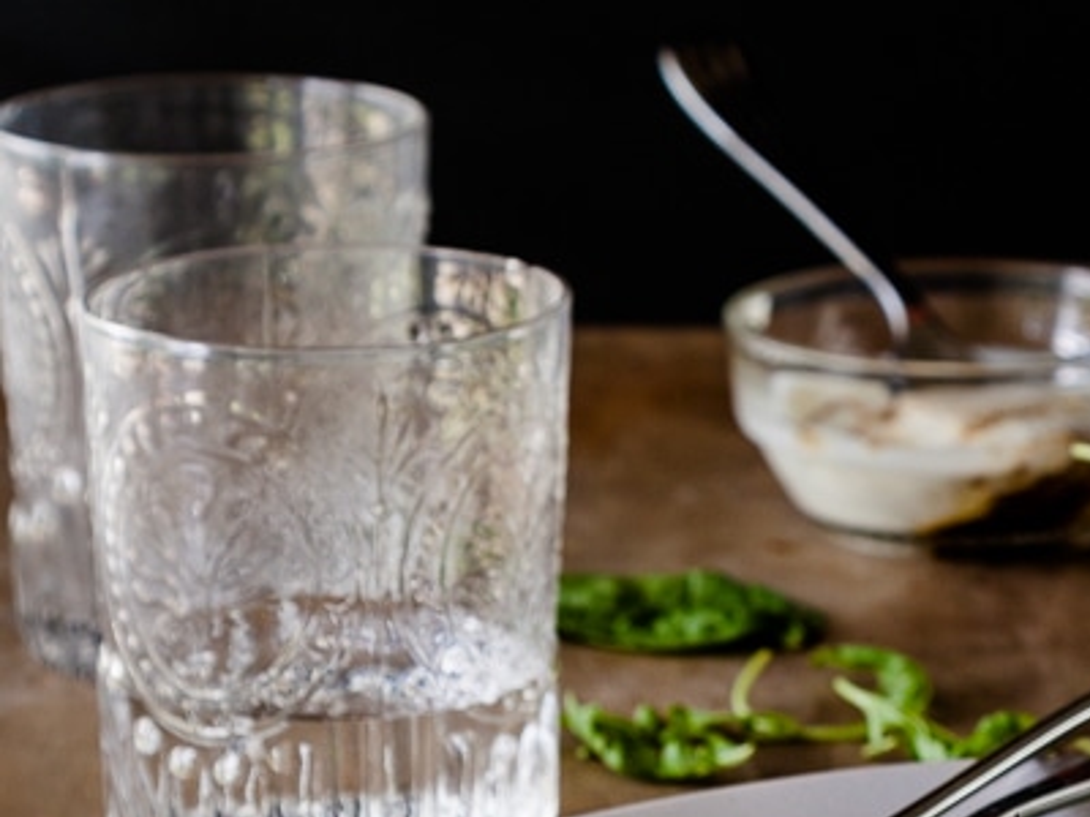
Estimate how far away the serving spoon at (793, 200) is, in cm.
141.3
